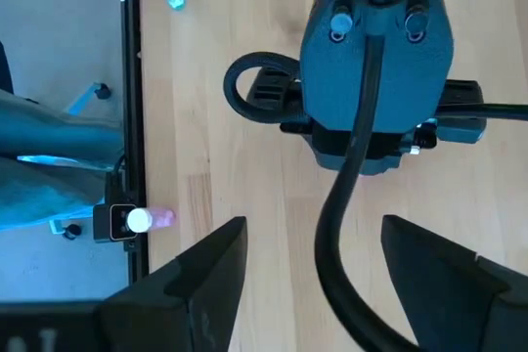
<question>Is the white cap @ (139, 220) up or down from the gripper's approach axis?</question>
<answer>down</answer>
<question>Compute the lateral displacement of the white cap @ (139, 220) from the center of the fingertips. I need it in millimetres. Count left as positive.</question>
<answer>180</answer>
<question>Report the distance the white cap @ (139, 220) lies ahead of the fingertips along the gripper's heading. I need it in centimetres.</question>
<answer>21.9</answer>
